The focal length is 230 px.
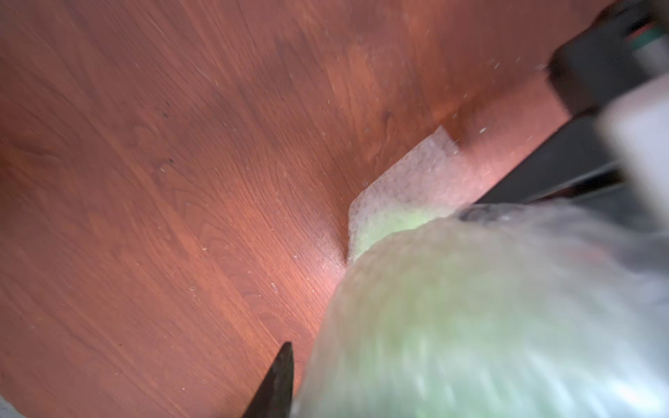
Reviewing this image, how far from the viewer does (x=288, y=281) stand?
23.3 cm

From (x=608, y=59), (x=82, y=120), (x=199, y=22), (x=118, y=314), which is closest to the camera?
(x=608, y=59)

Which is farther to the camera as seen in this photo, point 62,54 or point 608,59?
point 62,54

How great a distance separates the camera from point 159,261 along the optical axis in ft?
0.759

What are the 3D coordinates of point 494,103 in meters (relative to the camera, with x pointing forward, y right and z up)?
(0.179, 0.126, 0.079)

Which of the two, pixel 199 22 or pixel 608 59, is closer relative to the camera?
pixel 608 59

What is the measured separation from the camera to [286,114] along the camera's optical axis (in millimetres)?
188

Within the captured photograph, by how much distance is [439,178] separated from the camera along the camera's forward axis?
0.649ft

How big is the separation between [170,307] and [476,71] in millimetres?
346

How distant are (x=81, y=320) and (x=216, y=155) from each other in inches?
9.60

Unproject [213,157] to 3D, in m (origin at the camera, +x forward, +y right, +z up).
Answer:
(0.200, -0.100, 0.044)

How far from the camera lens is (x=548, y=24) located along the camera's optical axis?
164 millimetres

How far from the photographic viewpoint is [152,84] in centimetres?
18.5

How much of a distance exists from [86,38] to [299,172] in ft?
0.605

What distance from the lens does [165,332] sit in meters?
0.258

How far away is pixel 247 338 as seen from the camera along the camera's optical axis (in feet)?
0.841

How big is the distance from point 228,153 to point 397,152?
14.1 centimetres
